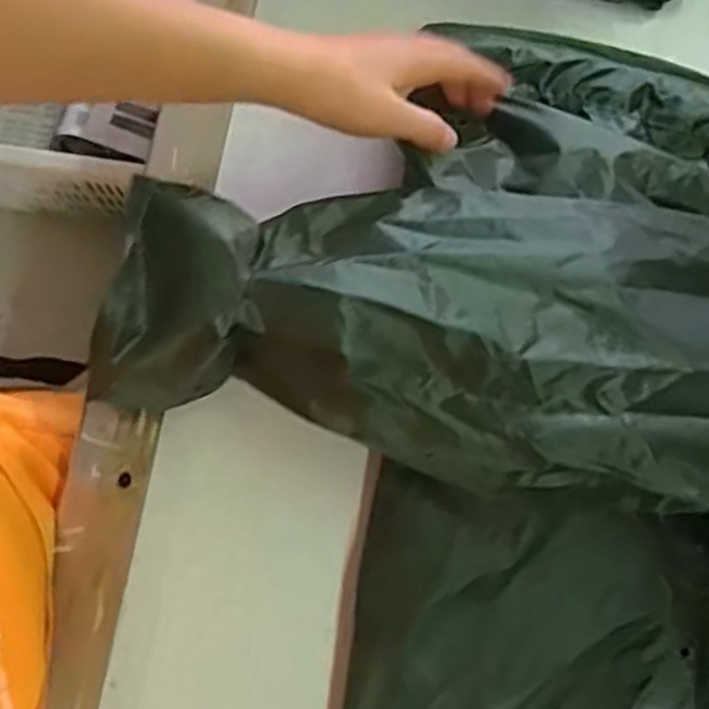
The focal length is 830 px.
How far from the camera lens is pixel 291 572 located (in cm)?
49.4

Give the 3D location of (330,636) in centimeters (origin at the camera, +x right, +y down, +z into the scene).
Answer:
(-1.3, 15.1, 48.2)

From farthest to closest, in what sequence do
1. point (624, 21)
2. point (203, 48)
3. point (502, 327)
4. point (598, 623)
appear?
point (624, 21) → point (598, 623) → point (502, 327) → point (203, 48)

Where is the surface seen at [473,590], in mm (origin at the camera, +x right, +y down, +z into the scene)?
(63, 123, 469)

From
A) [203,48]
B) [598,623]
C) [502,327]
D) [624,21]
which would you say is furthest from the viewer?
[624,21]

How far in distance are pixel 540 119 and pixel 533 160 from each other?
0.027 meters

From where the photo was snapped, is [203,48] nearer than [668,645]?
Yes

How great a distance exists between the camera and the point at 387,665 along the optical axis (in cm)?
46.9

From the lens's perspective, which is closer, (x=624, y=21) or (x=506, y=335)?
(x=506, y=335)

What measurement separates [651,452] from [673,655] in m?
0.118

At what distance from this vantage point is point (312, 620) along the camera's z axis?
1.596 ft

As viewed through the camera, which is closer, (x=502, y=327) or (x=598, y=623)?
(x=502, y=327)

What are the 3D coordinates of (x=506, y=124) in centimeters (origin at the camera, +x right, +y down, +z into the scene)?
(9.7, -14.7, 51.4)

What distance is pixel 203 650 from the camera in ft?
1.601

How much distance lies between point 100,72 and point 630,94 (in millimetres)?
334

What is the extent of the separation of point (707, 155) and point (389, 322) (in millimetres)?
256

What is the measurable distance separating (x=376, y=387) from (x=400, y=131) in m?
0.137

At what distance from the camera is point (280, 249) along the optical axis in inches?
17.30

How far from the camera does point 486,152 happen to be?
1.660 feet

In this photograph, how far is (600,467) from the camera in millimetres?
438

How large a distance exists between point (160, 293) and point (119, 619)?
0.198 m

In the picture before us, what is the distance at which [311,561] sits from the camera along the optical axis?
495mm

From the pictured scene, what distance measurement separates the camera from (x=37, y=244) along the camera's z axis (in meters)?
1.417
